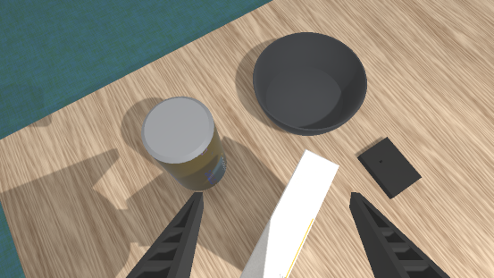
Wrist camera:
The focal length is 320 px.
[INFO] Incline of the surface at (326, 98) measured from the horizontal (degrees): 0
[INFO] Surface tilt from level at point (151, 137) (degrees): 0
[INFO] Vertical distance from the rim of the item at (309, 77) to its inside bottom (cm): 5.1
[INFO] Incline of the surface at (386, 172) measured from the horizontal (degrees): 0
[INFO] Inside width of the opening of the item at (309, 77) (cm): 13.1
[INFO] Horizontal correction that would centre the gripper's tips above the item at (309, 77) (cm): 18.3
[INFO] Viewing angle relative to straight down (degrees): 21
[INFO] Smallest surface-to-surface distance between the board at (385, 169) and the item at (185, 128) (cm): 16.2
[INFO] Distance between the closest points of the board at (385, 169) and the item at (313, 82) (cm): 4.3
